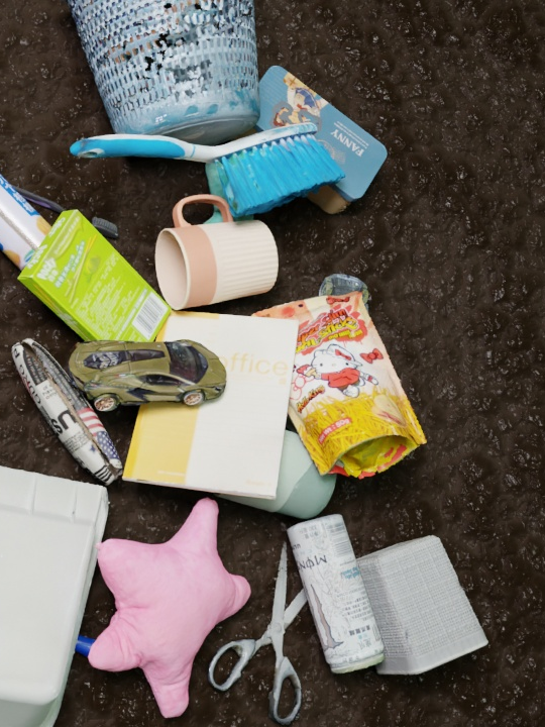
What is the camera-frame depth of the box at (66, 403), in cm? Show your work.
Edges: (21, 340), (114, 481)
Actual size across the line of sight ≈ 16.3 cm
Apparent size = √((114 - 21)² + (481 - 340)²) = 169 px
Focal length ≈ 930 px
Depth = focal length × actual size / apparent size = 930 × 16.3 / 169 = 89.7 cm
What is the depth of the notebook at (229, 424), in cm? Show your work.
Edges: (223, 314), (200, 491)
Actual size across the line of sight ≈ 17.5 cm
Apparent size = √((223 - 200)² + (491 - 314)²) = 178 px
Depth = focal length × actual size / apparent size = 930 × 17.5 / 178 = 91.4 cm
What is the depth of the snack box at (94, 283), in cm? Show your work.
Edges: (47, 232), (154, 340)
Actual size across the line of sight ≈ 15.0 cm
Apparent size = √((154 - 47)² + (340 - 232)²) = 152 px
Depth = focal length × actual size / apparent size = 930 × 15.0 / 152 = 91.8 cm
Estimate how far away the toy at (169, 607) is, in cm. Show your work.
Edges: (185, 519), (185, 709)
Actual size across the line of sight ≈ 17.7 cm
Apparent size = 709 - 519 = 190 px
Depth = focal length × actual size / apparent size = 930 × 17.7 / 190 = 86.6 cm
